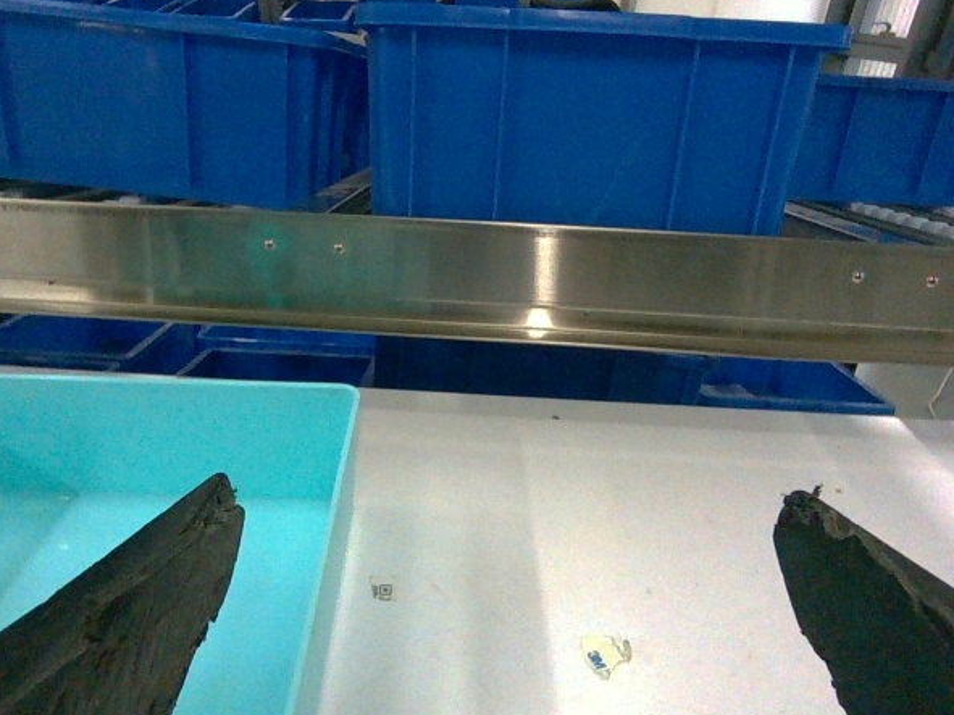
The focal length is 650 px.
the small sticker near <607, 652> forward distance from tips along the gripper's axis:
16.3 centimetres
jaw alignment to the small sticker near <607, 652>:
right by 7.9 centimetres, down by 26.8 centimetres
